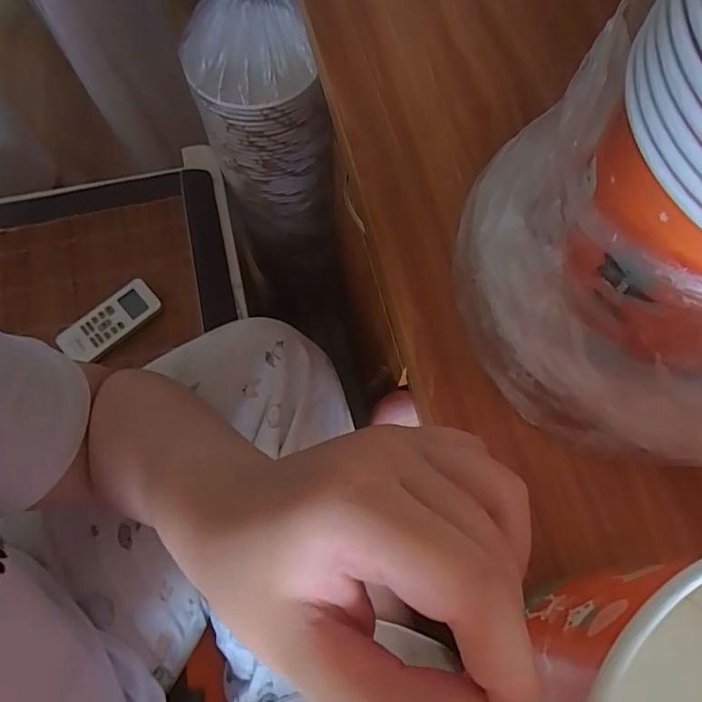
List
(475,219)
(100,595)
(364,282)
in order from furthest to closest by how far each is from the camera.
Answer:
(364,282) → (100,595) → (475,219)

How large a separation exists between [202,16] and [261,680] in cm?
66.3

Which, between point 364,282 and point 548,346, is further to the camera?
point 364,282

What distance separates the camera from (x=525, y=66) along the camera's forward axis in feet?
2.386

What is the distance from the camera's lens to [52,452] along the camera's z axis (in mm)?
291

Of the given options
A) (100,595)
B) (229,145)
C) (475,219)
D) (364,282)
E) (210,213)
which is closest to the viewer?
(475,219)

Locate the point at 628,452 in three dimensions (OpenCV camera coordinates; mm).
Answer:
(147, 54, 268)

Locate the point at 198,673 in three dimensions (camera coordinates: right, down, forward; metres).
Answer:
(-0.150, 0.316, 0.494)

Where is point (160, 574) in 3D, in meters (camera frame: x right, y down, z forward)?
(-0.156, 0.183, 0.414)

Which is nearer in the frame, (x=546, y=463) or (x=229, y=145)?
(x=546, y=463)

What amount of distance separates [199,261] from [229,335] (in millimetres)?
350

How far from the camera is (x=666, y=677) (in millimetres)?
251

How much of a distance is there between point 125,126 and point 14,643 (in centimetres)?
98.2

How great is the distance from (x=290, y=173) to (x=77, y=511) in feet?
1.607

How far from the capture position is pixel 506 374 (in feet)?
0.921

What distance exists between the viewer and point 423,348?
1.066 feet

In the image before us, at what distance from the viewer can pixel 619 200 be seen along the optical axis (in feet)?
0.706

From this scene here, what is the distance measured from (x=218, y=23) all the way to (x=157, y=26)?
0.284 m

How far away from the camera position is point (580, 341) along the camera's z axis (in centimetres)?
26.0

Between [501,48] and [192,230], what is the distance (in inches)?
19.20

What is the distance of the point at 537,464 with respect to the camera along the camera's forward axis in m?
0.286

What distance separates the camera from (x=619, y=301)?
241 mm

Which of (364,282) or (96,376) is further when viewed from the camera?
(364,282)
